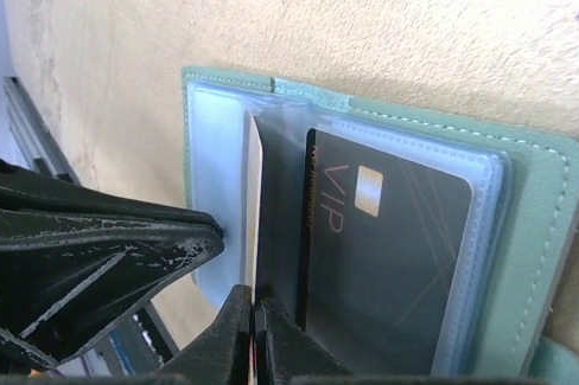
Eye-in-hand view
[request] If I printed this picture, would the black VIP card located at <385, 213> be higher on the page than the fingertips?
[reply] Yes.
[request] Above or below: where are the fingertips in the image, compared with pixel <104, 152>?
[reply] The fingertips appear below pixel <104, 152> in the image.
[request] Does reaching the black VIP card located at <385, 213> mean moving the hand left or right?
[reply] Right, that's it.
